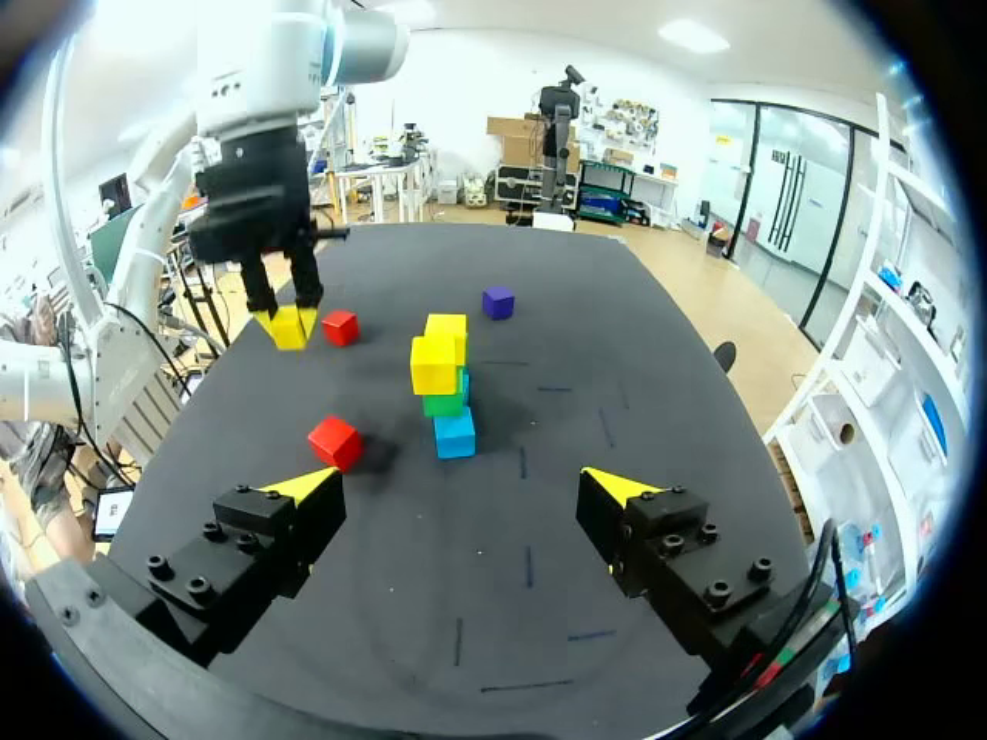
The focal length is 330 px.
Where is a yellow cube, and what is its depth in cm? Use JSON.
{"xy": [434, 353], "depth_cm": 21.8}
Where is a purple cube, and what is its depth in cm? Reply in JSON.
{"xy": [498, 299], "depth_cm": 39.8}
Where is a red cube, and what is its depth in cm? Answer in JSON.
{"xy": [336, 446], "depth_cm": 22.5}
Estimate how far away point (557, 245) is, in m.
0.640
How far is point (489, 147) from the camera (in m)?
3.498
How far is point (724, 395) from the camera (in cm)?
31.6
